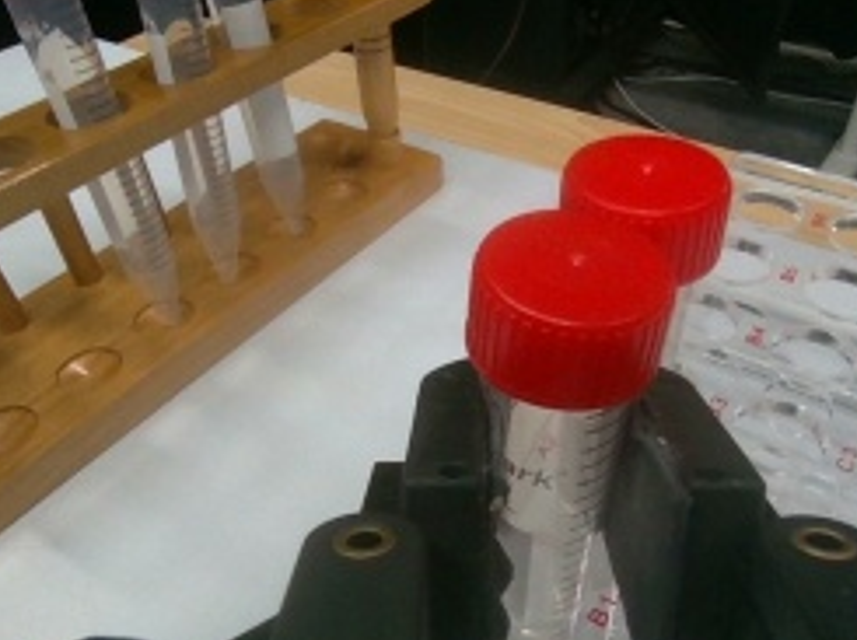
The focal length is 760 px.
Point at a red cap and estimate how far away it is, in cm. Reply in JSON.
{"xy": [571, 274], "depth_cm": 6.3}
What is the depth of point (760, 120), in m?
1.689
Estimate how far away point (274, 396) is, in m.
0.244
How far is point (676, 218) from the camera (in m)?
0.073
